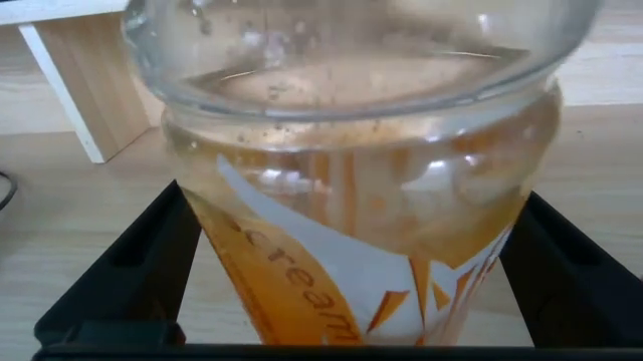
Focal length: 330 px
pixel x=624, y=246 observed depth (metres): 0.196
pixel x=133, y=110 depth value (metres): 0.437
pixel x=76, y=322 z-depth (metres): 0.065
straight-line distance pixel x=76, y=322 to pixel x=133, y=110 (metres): 0.439
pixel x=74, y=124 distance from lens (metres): 0.370
